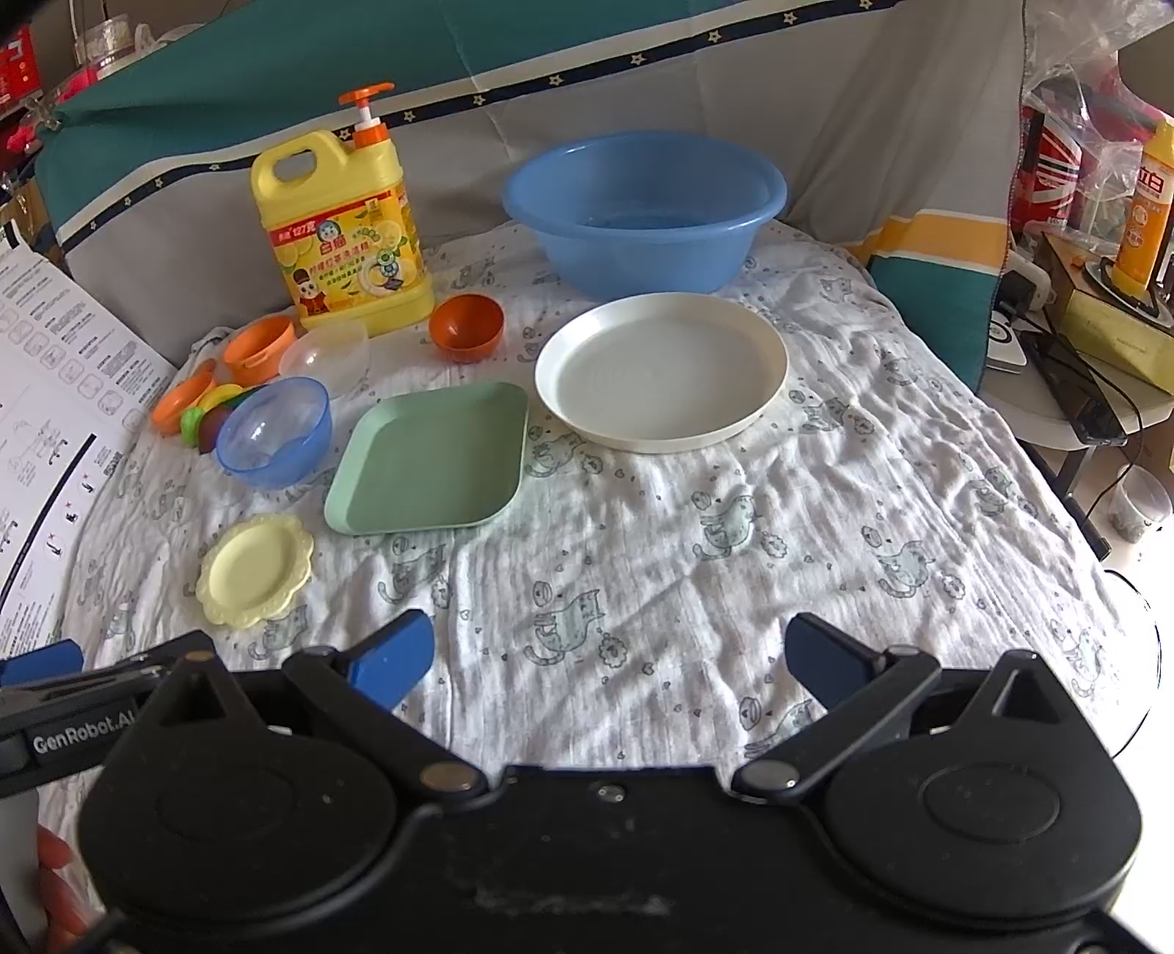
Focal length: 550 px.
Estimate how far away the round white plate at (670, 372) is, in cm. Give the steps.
Actual size: about 18.6 cm
Opposite edges: (536, 372), (785, 372)
Size in the image = 785 - 536 = 249 px
Depth = focal length * actual size / size in the image = 550 * 18.6 / 249 = 41.1 cm
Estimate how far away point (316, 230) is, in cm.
42.2
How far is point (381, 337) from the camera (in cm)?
50.5
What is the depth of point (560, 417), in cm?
36.1
